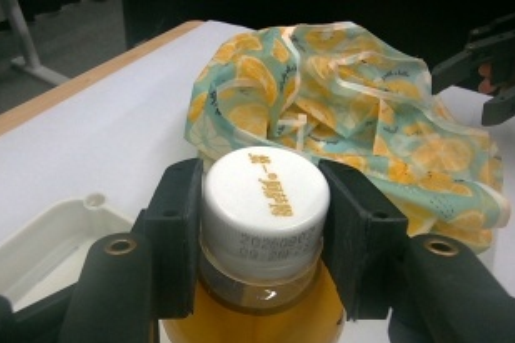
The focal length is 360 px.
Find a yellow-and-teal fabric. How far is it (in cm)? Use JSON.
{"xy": [367, 119], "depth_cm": 36.0}
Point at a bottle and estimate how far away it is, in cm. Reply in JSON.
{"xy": [255, 340], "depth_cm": 9.1}
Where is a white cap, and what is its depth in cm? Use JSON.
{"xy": [277, 245], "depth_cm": 8.1}
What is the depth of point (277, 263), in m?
0.084
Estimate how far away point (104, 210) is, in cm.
25.1
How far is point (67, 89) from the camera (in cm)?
44.6
